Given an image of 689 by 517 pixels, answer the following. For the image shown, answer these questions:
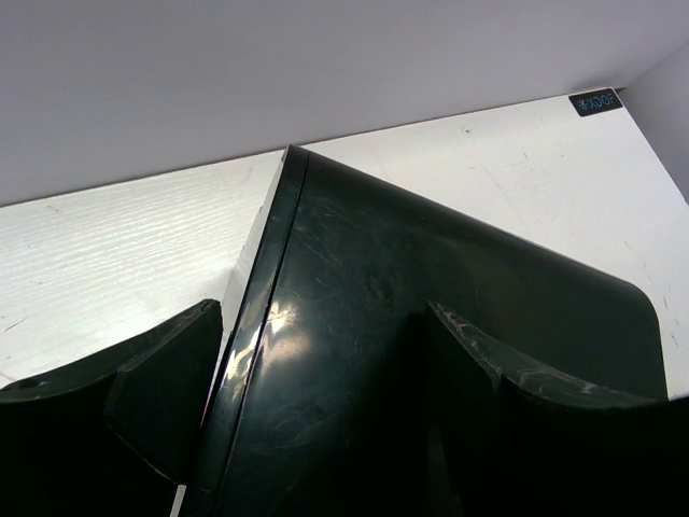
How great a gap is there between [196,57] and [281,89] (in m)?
0.07

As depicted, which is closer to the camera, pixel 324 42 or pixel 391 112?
pixel 324 42

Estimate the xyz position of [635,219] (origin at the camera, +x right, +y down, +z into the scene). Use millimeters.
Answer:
(372, -54, 520)

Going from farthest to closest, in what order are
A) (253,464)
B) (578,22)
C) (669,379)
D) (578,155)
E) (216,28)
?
(578,155), (669,379), (578,22), (216,28), (253,464)

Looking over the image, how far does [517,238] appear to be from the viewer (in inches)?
7.09

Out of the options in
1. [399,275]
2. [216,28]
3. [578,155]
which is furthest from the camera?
[578,155]

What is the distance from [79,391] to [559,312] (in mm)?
163

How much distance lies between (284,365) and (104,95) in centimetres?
20.2

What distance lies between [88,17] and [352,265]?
0.553 ft

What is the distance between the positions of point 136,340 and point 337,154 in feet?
1.03

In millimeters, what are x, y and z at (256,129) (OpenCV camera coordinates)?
(-63, -104, 332)

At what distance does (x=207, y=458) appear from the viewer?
4.26 inches

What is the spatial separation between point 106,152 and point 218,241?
0.10 metres

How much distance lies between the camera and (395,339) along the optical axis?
5.44 inches

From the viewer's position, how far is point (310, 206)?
146 millimetres

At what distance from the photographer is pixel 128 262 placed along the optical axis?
0.29 metres

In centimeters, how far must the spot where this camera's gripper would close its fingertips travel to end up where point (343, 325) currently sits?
1.8

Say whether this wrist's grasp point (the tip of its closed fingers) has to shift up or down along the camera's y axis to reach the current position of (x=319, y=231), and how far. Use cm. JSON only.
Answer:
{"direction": "up", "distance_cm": 2.7}

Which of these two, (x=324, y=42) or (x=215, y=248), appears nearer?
(x=324, y=42)

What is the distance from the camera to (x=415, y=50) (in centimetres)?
32.2

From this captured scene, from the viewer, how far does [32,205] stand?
0.934 feet

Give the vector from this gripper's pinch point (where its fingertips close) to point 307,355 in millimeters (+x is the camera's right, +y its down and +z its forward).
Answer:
(-3, 11, -23)

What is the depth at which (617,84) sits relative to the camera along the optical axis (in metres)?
0.62

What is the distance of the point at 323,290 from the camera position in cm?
13.6

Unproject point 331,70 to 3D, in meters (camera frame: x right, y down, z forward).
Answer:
(-0.004, -0.138, 0.302)

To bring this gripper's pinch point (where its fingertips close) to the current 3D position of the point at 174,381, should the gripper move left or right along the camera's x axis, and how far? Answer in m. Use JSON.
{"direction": "left", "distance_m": 0.036}
